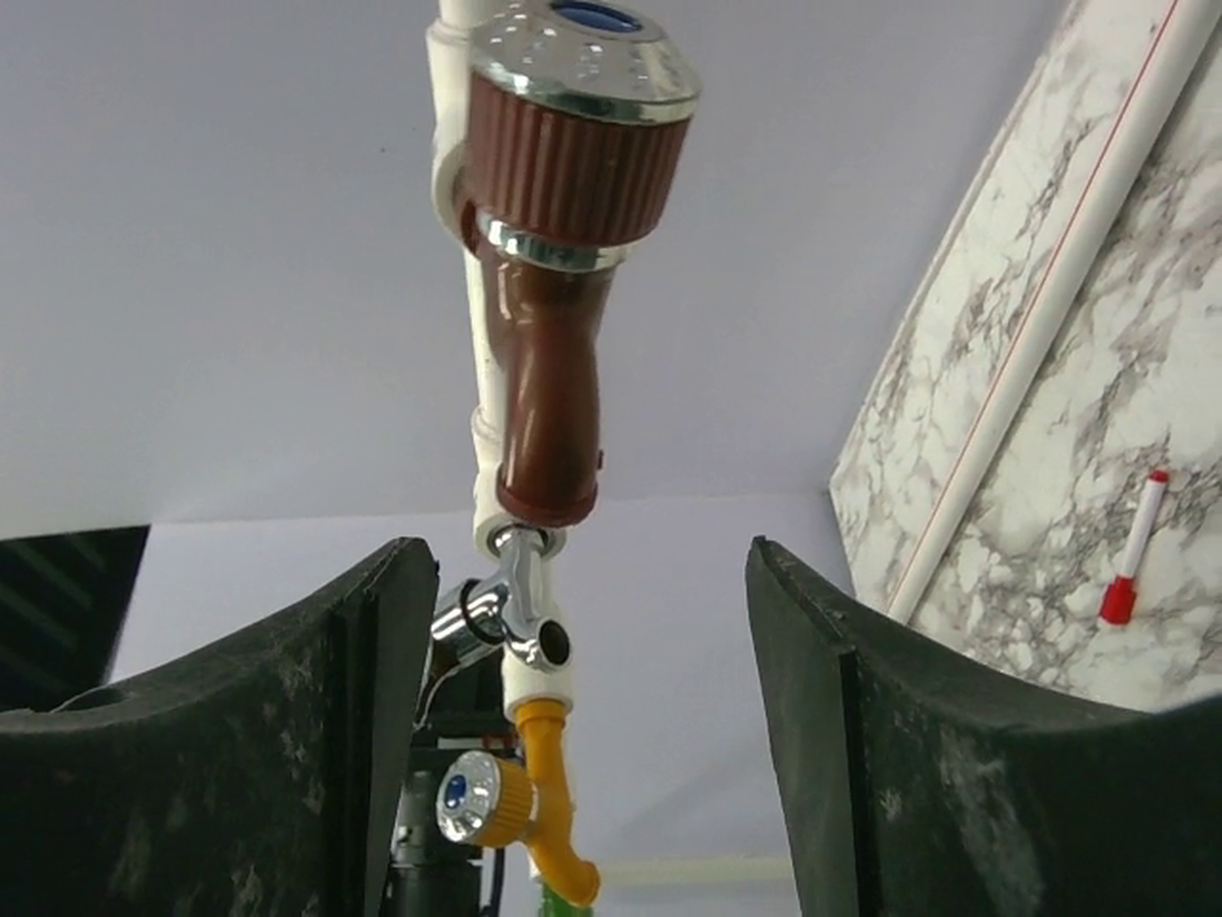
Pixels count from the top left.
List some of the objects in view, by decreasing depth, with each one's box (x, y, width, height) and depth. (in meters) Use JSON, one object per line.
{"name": "white pipe", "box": [600, 856, 194, 32], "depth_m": 0.805}
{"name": "red and white marker", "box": [1100, 470, 69, 155], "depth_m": 0.471}
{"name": "white pipe", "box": [888, 0, 334, 623], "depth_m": 0.419}
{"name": "white pipe", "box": [426, 0, 88, 562], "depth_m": 0.194}
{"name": "chrome metal fitting", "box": [475, 210, 157, 63], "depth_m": 0.125}
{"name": "brown valve", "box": [456, 0, 243, 527], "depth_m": 0.105}

